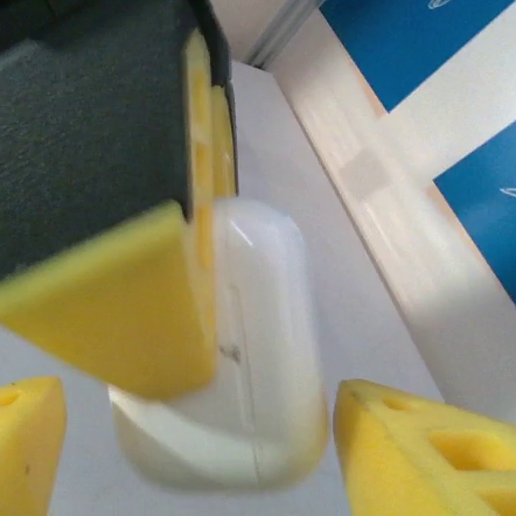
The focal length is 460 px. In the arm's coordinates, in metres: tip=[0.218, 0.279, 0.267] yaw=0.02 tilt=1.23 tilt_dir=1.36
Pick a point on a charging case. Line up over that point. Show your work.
Charging case: pixel (260, 342)
Where the gripper would land: (200, 399)
Error right in the image ≈ 0.000 m
Error up in the image ≈ 0.004 m
Image right, in the arm's axes = (cos(yaw), sin(yaw)) = (cos(0.02), sin(0.02)) = (1.000, 0.020)
Image up, in the arm's axes = (-sin(yaw), cos(yaw)) = (-0.020, 1.000)
Move = error right × image right + error up × image up = 0.000 × (1.000, 0.020) + 0.004 × (-0.020, 1.000) = (0.000, 0.004) m
Goal = tip + move = (0.218, 0.279) + (0.000, 0.004) = (0.218, 0.283) m
Distance to move = √(0.000² + 0.004²) = 0.004 m
Already lined up (within 0.02 m)? 0.004 < 0.02, so yes
